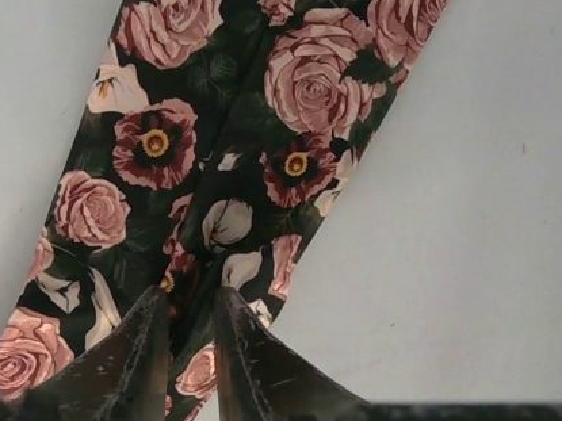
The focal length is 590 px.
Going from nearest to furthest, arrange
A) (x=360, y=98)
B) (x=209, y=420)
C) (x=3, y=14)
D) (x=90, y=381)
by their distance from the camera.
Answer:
1. (x=90, y=381)
2. (x=3, y=14)
3. (x=360, y=98)
4. (x=209, y=420)

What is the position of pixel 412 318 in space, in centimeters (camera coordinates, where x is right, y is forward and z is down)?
(3.9, 18.5, 3.3)

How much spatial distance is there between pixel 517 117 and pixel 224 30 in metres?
0.087

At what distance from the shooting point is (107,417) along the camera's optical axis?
0.220 ft

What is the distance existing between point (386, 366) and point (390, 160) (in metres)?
0.066

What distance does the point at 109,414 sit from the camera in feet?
0.227

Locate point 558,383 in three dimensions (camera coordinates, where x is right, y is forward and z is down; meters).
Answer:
(0.091, 0.206, 0.058)

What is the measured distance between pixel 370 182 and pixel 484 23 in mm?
50

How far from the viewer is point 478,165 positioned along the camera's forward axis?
17.5cm

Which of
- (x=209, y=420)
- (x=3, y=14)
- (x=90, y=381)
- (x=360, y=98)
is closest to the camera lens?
(x=90, y=381)

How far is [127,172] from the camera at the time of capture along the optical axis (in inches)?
5.69

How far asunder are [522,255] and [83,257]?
13.0cm

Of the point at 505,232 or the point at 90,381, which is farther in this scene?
the point at 505,232

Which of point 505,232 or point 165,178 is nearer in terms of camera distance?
point 165,178

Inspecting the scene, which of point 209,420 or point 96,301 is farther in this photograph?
point 209,420

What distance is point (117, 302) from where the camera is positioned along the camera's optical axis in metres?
0.151

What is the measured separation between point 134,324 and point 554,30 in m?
0.136

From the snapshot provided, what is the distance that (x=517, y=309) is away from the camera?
193 millimetres

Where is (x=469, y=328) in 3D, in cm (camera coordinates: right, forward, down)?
(5.8, 19.1, 3.7)

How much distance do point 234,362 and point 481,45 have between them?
0.115 m

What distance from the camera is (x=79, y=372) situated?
8.7cm

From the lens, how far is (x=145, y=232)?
0.149 metres

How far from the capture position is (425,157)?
0.170 metres
